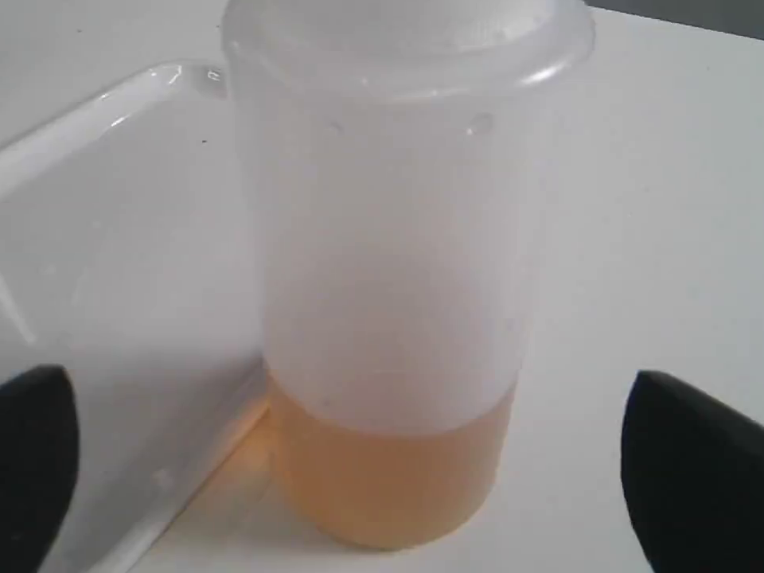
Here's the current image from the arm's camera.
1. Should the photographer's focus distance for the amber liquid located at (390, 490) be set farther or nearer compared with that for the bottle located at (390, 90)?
Farther
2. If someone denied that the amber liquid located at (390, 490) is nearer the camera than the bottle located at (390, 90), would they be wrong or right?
Right
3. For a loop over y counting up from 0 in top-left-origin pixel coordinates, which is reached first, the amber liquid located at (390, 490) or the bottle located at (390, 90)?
The bottle
